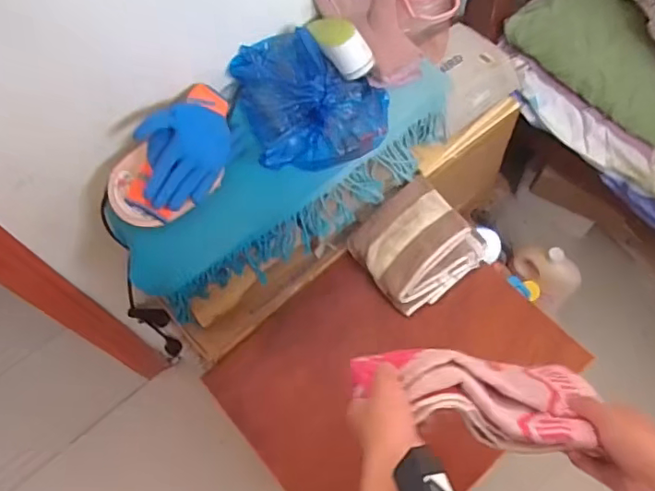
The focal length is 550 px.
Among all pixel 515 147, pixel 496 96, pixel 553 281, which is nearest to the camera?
pixel 496 96

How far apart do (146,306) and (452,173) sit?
0.622 meters

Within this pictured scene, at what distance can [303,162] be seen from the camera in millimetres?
785

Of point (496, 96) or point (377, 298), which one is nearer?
point (377, 298)

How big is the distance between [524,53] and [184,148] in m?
0.705

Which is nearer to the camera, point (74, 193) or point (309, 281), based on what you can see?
point (74, 193)

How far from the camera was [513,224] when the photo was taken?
1478 mm

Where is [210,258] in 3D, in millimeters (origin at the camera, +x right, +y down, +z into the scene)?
(-170, 19, 804)

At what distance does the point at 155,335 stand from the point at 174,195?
1.749 ft

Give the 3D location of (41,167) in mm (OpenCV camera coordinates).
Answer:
(-400, -109, 773)

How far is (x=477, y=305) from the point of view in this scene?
0.900 metres

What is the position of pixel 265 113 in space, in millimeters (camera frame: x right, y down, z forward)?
(-91, -193, 811)

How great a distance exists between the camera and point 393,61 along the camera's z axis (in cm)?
84.4

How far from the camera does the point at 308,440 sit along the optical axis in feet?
2.868

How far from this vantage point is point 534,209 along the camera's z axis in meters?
1.439

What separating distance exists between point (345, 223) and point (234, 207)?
0.201 m

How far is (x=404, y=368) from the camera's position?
528 millimetres

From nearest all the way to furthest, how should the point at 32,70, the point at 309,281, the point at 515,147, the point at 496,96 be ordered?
the point at 32,70 < the point at 309,281 < the point at 496,96 < the point at 515,147

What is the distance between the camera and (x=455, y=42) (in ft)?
3.329

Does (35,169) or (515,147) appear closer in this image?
(35,169)

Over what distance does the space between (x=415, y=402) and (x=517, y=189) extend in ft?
3.538

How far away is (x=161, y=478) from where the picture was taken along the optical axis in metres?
1.423

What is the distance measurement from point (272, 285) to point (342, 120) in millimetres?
297
